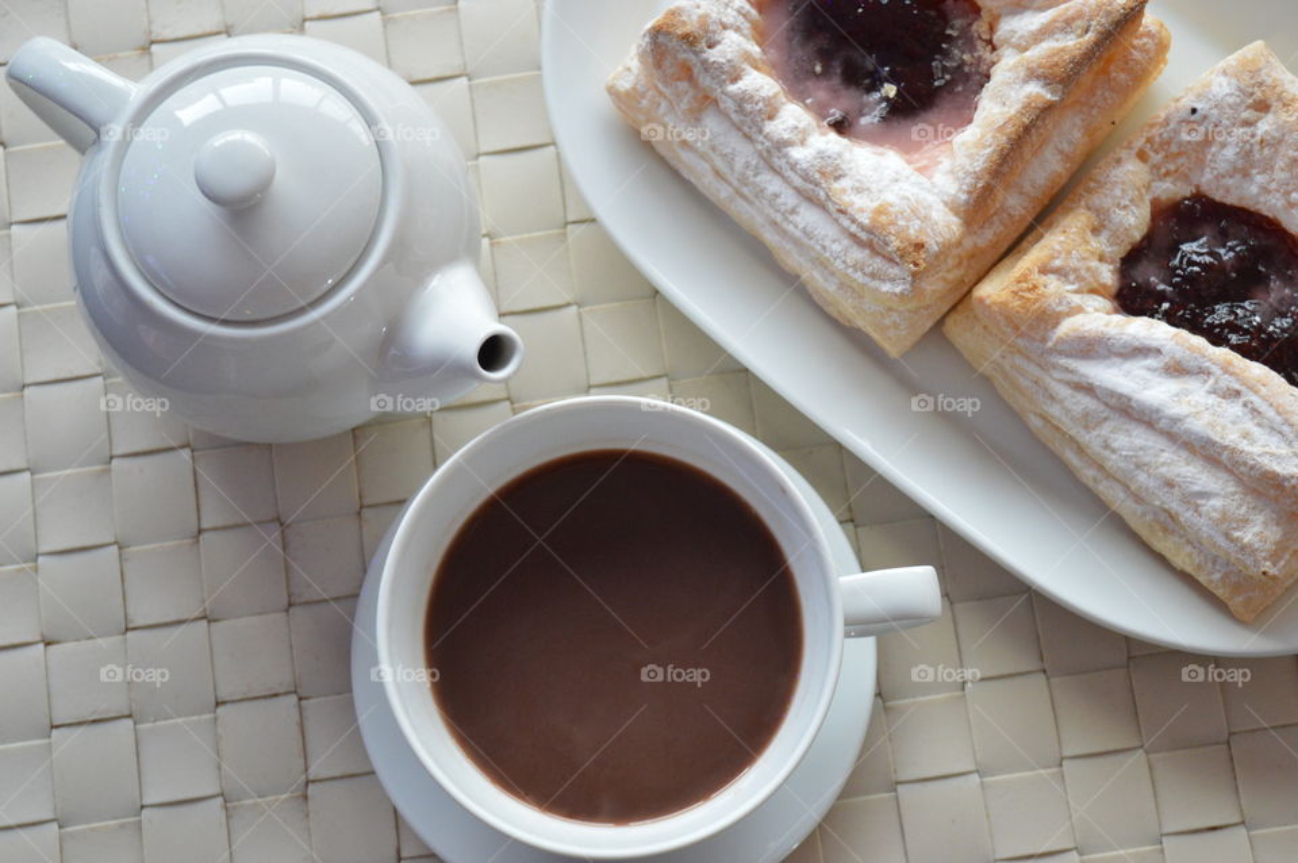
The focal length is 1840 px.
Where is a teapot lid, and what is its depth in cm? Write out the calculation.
Position in the image: (249, 192)
Edge pixels: (130, 254), (371, 130)
Apparent size = √((371 - 130)² + (254 - 130)²) = 271 px
Real size ≈ 6.0 cm
Depth = focal length × real size / apparent size = 1840 × 6.0 / 271 = 40.7 cm
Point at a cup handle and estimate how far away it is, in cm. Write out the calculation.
Position in the image: (888, 601)
Edge pixels: (843, 609), (941, 590)
Apparent size = √((941 - 843)² + (609 - 590)²) = 100 px
Real size ≈ 2.3 cm
Depth = focal length × real size / apparent size = 1840 × 2.3 / 100 = 42.3 cm
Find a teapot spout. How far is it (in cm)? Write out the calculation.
Position in the image: (448, 340)
Edge pixels: (388, 398), (490, 300)
Apparent size = √((490 - 388)² + (398 - 300)²) = 141 px
Real size ≈ 3.2 cm
Depth = focal length × real size / apparent size = 1840 × 3.2 / 141 = 41.8 cm
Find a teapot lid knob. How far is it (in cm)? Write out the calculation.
Position in the image: (234, 168)
Edge pixels: (200, 190), (269, 146)
Apparent size = √((269 - 200)² + (190 - 146)²) = 82 px
Real size ≈ 1.7 cm
Depth = focal length × real size / apparent size = 1840 × 1.7 / 82 = 38.1 cm
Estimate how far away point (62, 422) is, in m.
0.504
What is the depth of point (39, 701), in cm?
49.5
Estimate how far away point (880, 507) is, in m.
0.499
